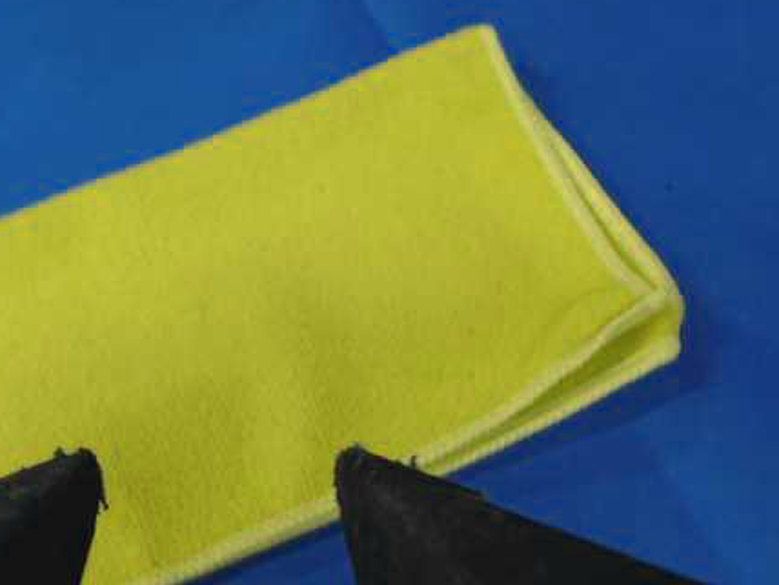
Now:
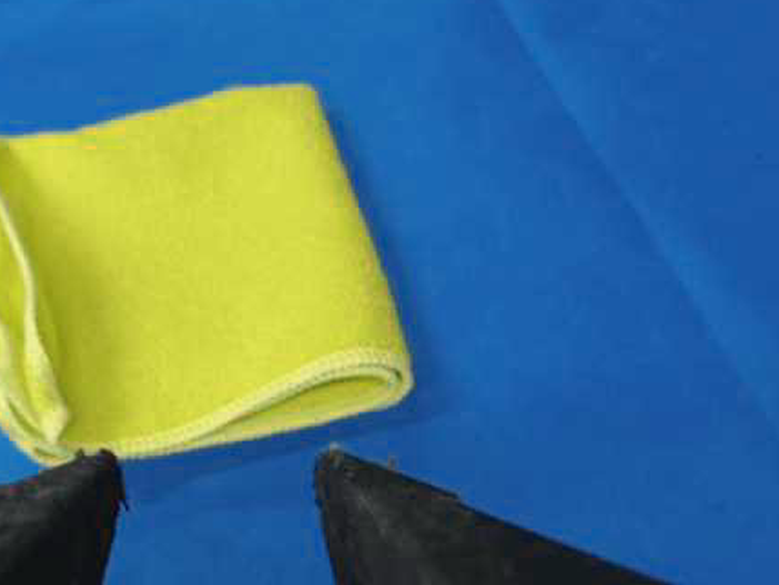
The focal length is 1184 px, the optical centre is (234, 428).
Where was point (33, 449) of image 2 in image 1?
out of view
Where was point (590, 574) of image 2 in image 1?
on the gripper
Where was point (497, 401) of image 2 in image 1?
hidden
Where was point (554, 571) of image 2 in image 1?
on the gripper
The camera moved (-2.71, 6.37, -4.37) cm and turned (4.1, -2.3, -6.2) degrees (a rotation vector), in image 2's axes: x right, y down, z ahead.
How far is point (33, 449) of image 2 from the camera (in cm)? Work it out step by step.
Match in image 1: out of view, so can't triangulate
Estimated depth ≈ 36.0 cm
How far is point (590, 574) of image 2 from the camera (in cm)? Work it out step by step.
Match in image 1: it moves with the camera, so can't triangulate
Estimated depth ≈ 10.1 cm
